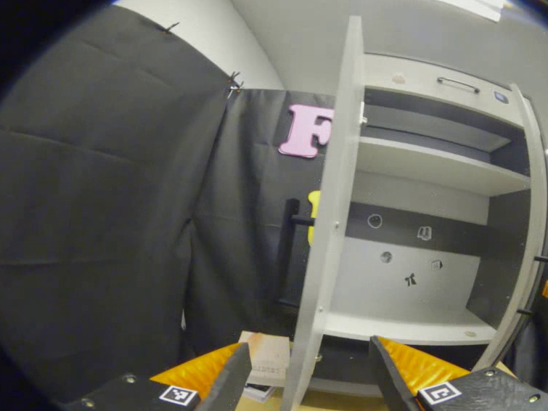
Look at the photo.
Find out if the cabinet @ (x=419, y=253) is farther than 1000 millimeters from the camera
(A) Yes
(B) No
(B) No

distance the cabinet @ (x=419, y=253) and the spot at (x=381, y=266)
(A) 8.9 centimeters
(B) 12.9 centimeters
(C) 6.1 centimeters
(B) 12.9 centimeters

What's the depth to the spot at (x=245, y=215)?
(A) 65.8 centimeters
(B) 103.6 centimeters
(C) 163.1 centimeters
(B) 103.6 centimeters

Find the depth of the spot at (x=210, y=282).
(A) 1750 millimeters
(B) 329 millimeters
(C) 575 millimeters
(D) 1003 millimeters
(D) 1003 millimeters

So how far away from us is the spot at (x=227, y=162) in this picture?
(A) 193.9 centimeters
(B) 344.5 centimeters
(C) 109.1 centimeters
(C) 109.1 centimeters

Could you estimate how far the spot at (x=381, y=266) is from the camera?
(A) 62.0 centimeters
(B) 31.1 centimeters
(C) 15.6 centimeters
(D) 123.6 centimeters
(A) 62.0 centimeters

